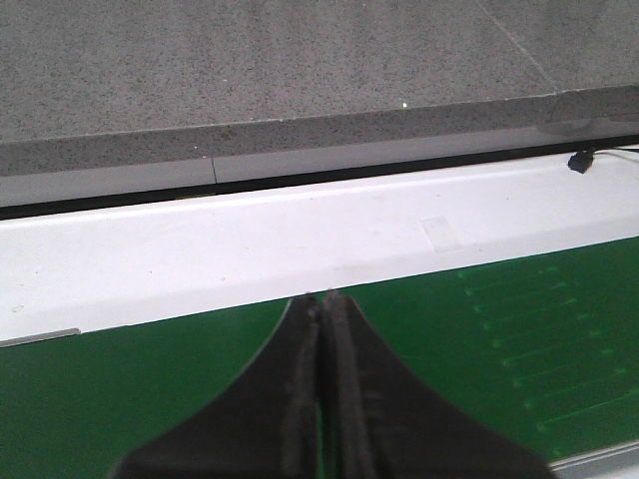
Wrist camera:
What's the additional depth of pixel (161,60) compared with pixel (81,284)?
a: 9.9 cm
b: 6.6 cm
a
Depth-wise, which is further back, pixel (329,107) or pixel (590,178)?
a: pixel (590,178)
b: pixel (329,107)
a
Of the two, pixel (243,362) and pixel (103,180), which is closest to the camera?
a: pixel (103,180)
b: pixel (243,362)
b
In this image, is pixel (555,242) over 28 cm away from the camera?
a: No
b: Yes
b
